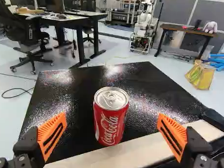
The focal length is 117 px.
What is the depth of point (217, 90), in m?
1.846
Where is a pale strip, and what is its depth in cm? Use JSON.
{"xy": [96, 165], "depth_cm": 19.9}
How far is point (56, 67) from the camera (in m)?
2.108
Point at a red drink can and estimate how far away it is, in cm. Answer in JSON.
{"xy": [110, 120], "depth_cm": 18.3}
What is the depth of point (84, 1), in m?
2.397
